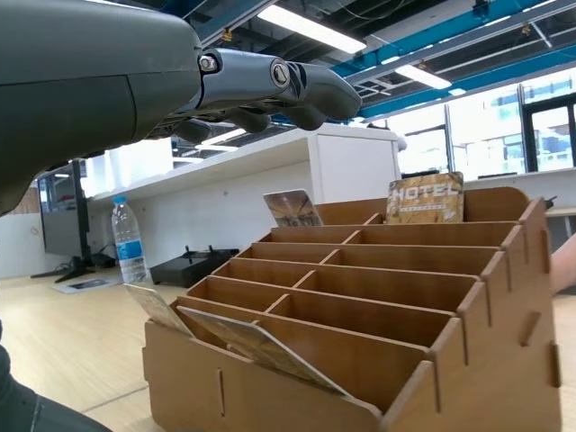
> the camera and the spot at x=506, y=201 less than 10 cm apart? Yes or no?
no
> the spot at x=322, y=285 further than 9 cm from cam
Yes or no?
yes
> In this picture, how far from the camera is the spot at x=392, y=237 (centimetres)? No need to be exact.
24 cm
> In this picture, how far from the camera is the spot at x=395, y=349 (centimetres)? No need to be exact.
14 cm
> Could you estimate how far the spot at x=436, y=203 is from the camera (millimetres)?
242 mm
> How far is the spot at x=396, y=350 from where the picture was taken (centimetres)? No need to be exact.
14 cm
